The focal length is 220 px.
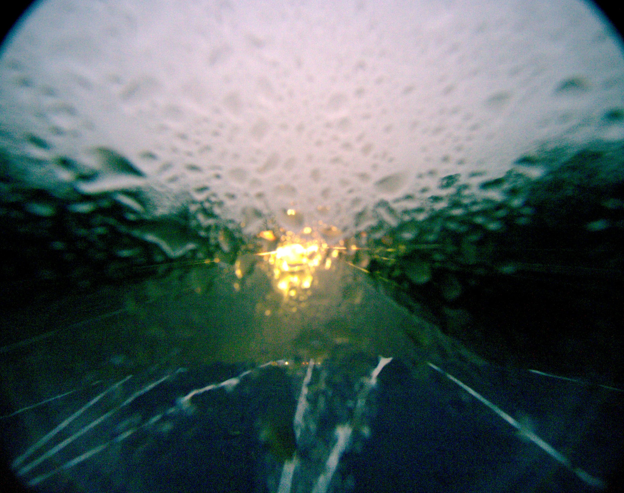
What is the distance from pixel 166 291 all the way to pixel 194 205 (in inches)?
1844

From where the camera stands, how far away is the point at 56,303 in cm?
772

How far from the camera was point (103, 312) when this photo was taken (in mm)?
6355

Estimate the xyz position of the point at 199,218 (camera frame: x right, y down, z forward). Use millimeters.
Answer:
(-26021, -7029, 50346)

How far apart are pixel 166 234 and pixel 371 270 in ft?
165

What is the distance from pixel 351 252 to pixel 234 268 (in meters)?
13.3

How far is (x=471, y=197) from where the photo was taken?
4957 centimetres

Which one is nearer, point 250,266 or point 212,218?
point 250,266

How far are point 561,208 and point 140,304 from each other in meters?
46.6

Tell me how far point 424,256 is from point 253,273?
10.5m

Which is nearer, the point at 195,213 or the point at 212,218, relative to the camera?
the point at 195,213

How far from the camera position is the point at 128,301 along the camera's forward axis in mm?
7683

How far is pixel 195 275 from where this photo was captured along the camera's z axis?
14366 millimetres

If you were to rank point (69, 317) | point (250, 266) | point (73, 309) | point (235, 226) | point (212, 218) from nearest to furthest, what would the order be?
1. point (69, 317)
2. point (73, 309)
3. point (250, 266)
4. point (212, 218)
5. point (235, 226)

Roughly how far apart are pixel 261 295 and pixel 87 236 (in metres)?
25.0

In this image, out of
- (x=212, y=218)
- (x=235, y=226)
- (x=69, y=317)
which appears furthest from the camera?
(x=235, y=226)

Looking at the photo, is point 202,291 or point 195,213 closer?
point 202,291

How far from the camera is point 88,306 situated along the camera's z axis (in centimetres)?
696

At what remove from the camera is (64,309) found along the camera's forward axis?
22.4ft

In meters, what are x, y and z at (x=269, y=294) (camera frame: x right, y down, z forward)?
(-1.61, 1.66, 8.00)

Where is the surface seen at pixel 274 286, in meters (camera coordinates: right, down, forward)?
(-1.68, 1.62, 9.52)

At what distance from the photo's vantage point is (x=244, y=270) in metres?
16.6

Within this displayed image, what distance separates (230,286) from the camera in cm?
999
